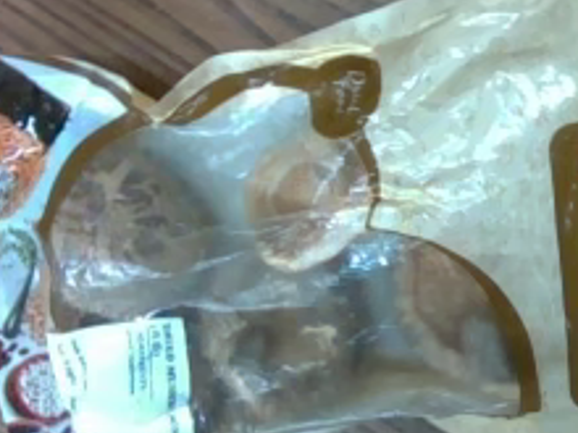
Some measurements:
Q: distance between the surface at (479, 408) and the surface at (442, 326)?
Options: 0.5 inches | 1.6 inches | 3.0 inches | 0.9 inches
0.9 inches
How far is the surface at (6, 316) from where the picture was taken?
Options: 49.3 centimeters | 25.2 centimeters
25.2 centimeters
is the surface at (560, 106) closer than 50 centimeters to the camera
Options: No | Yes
Yes
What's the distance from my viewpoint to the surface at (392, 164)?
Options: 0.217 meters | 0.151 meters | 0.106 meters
0.217 meters
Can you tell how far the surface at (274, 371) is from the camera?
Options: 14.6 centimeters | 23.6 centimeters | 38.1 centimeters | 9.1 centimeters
23.6 centimeters
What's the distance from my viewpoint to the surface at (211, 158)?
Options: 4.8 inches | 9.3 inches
9.3 inches
